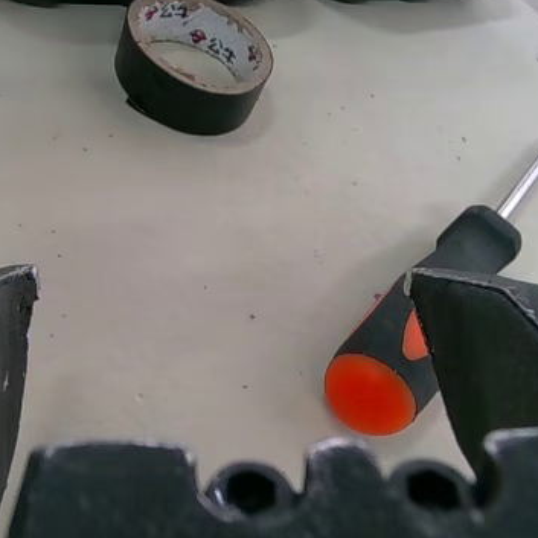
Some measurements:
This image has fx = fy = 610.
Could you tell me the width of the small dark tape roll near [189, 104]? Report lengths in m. Maybe 0.046 m.
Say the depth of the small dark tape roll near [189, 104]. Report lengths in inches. Estimated at 7.1 in.
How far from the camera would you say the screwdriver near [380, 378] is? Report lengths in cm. Its depth is about 13.2 cm.
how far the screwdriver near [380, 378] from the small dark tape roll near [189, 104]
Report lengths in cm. Roughly 9.7 cm in a straight line.
